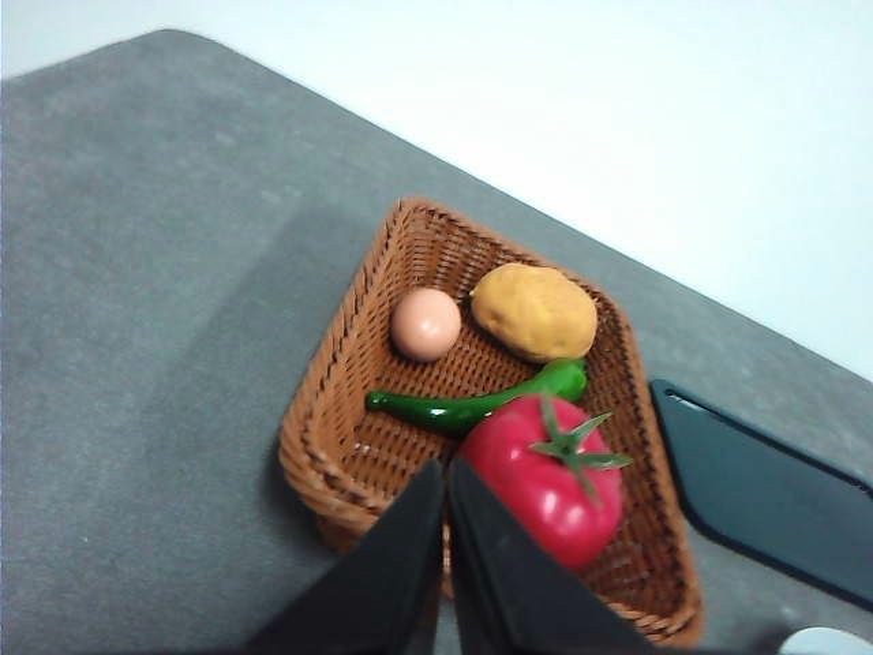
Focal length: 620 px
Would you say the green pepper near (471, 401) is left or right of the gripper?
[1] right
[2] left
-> 1
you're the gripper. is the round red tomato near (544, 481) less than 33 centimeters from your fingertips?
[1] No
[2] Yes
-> 2
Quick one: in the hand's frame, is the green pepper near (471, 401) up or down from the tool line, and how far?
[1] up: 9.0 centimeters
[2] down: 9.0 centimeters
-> 2
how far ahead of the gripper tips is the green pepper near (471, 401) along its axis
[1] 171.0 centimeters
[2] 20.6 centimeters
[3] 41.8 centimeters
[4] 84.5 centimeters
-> 2
